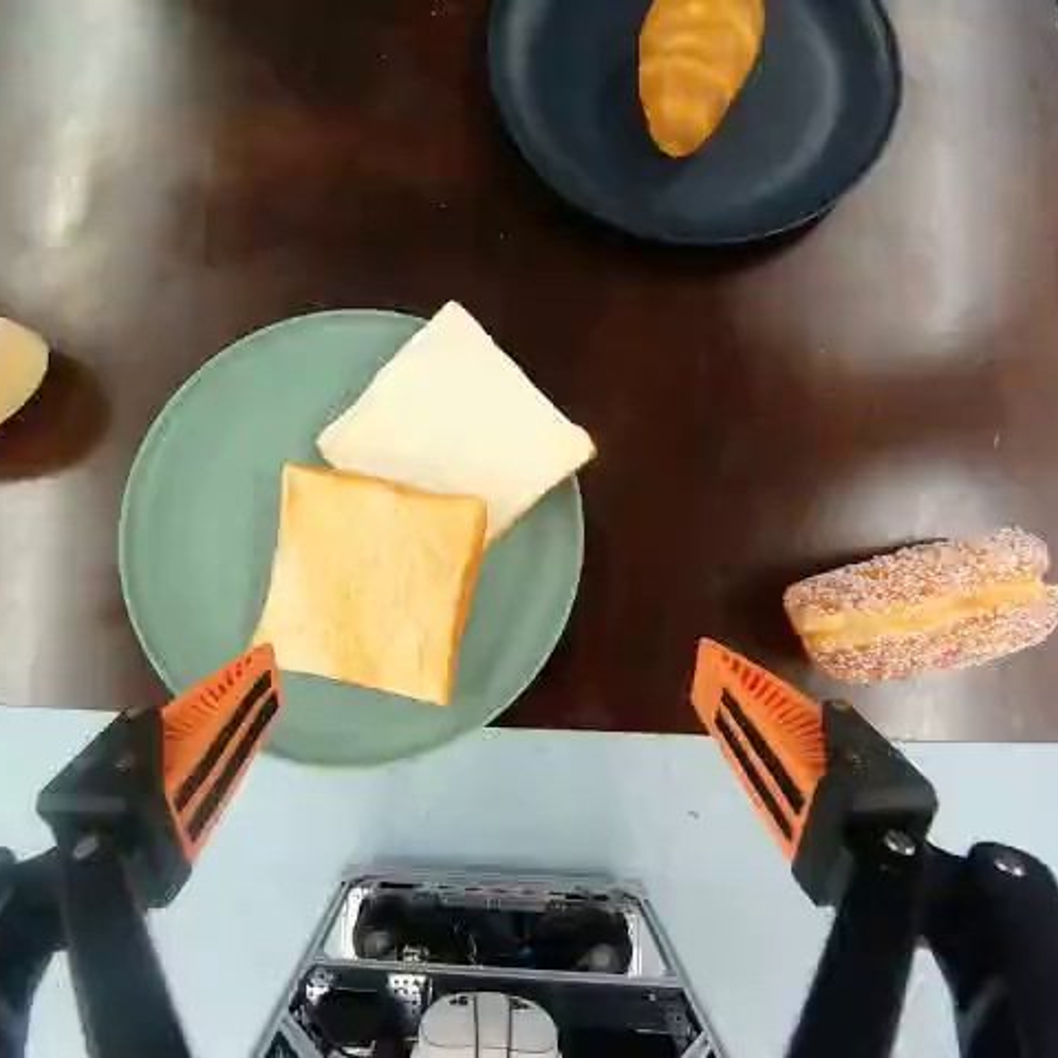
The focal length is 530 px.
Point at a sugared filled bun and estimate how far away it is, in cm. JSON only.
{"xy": [929, 607], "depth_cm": 24.8}
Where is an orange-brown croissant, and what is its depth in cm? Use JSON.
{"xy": [697, 67], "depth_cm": 28.3}
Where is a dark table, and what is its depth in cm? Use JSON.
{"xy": [358, 221], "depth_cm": 32.5}
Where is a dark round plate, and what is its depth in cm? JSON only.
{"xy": [587, 179], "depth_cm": 31.5}
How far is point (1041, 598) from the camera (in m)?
0.251
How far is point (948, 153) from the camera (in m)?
0.321
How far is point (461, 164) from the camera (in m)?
0.327
